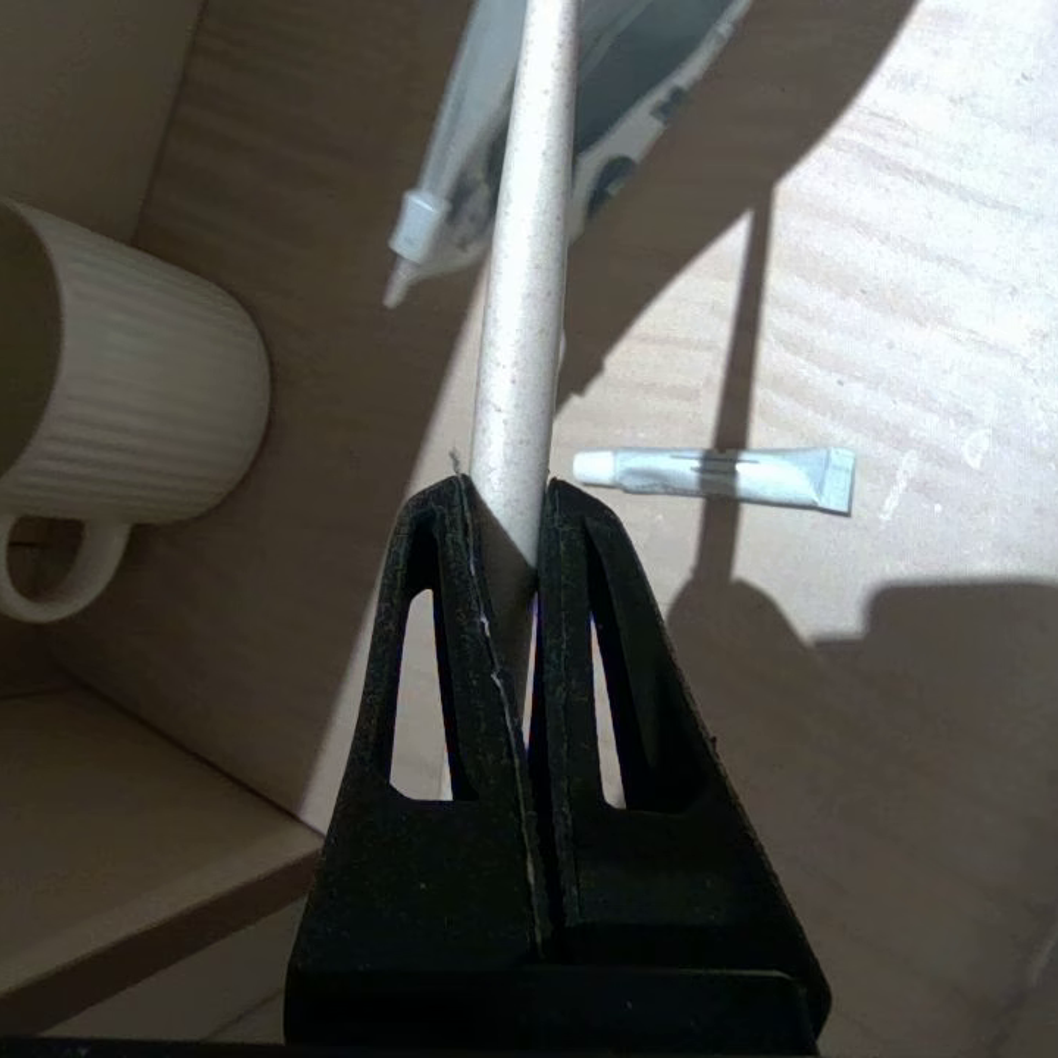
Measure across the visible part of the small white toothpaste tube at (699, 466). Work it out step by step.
Physical span ≈ 7.4 cm
Endpoints: (576, 454), (854, 483)
Span in pixels = √((854 - 576)² + (483 - 454)²) = 280 px
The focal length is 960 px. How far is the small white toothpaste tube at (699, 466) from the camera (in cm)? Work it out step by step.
Depth = focal length × physical span / span in pixels = 960 × 7.4 / 280 = 25.4 cm
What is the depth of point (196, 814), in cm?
30.7
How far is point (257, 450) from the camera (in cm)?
33.7
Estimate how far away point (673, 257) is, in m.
0.272
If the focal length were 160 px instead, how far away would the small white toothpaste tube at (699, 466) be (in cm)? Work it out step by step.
Depth = focal length × physical span / span in pixels = 160 × 7.4 / 280 = 4.2 cm
